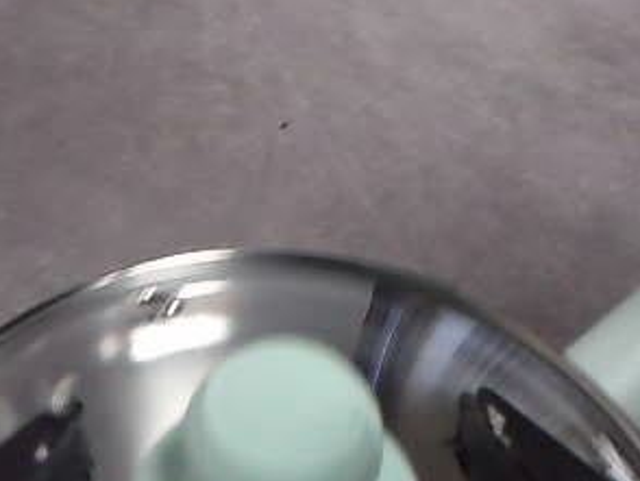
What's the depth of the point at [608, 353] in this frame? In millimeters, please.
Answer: 272
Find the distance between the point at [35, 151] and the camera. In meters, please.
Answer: 0.510
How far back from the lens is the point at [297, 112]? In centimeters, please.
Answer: 55.9
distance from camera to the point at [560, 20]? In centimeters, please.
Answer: 66.6
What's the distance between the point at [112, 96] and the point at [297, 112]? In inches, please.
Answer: 4.2
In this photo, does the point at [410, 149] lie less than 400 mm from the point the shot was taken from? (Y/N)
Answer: N
